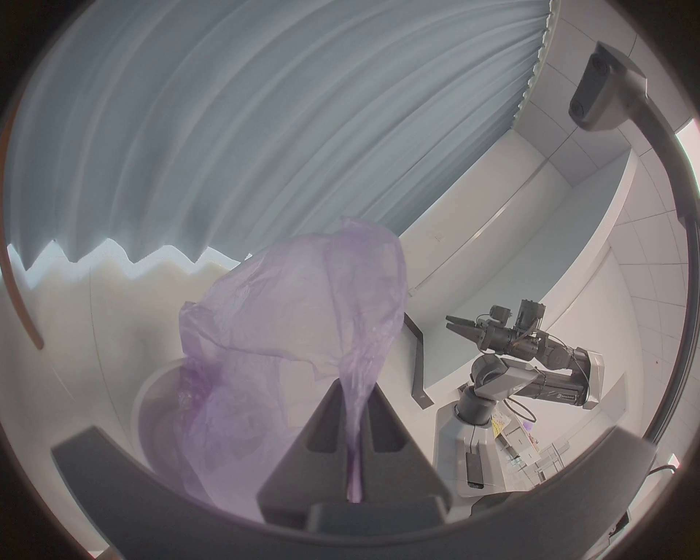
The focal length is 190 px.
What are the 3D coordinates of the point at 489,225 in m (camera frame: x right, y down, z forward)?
(1.464, -0.576, 1.666)

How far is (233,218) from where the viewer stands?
649 millimetres

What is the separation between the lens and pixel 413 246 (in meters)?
2.03

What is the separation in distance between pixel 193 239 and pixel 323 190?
1.841ft

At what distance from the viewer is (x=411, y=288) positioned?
2.02 meters

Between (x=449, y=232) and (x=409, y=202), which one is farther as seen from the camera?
(x=449, y=232)

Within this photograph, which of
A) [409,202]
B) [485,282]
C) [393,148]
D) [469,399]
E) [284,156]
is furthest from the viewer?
[485,282]

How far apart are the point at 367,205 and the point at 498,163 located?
5.673 feet

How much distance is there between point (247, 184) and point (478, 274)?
2100 millimetres

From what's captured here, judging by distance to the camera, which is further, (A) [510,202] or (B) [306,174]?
(A) [510,202]

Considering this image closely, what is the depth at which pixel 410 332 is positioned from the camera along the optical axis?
6.489 feet

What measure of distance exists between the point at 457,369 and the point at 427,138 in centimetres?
135.5

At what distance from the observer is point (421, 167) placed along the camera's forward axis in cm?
110.6

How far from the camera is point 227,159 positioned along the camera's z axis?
436mm

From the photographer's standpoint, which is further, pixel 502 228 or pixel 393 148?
pixel 502 228

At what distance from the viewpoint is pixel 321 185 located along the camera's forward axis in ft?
2.55

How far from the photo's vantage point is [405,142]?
82.7 cm

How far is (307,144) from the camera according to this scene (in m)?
0.57

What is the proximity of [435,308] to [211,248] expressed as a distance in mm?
2024

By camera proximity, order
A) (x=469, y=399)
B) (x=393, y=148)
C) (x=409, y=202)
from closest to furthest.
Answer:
(x=469, y=399)
(x=393, y=148)
(x=409, y=202)

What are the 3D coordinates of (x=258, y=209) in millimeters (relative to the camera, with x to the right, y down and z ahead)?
(-355, -277, 665)

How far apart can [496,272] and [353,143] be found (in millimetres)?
1868

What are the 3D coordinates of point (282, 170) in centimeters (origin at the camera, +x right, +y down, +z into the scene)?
(-24.5, -39.9, 60.3)
